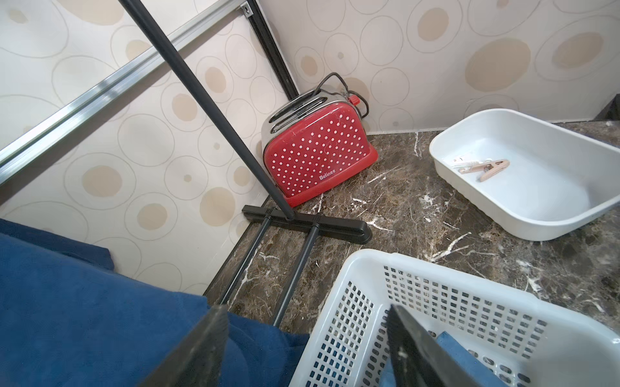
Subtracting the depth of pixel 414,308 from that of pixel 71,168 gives 6.3 centimetres.
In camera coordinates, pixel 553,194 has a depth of 35.1 centimetres.
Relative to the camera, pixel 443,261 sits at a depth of 36.6 centimetres.
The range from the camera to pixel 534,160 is 39.4 centimetres.
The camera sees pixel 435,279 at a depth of 26.5 centimetres.
